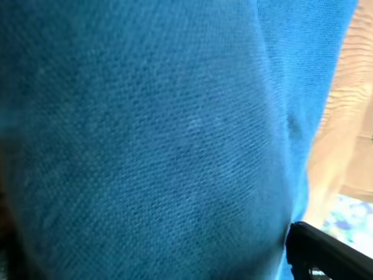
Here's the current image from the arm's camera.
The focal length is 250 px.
Relative move from jaws to the teal fabric at (140, 140) in inches? Reply in plain English.
0.3 inches to the left, 1.7 inches up and 0.4 inches back from the fingertips.
